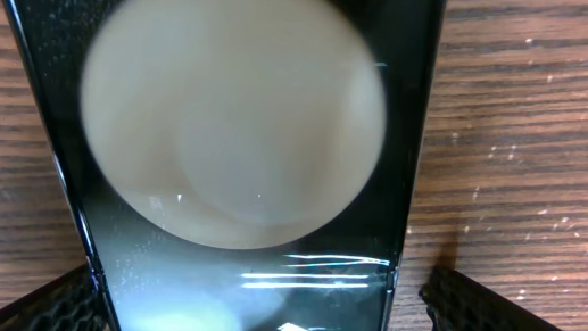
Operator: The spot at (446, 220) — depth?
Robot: Approximately 90 millimetres
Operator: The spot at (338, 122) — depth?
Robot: Approximately 72 millimetres
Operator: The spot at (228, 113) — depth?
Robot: Approximately 69 millimetres
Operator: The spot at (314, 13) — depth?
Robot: Approximately 63 millimetres
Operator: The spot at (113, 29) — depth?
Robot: Approximately 62 millimetres
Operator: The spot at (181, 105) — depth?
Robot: Approximately 68 millimetres
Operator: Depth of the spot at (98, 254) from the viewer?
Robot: Approximately 86 millimetres
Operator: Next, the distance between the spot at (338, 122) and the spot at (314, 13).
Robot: Approximately 21 millimetres
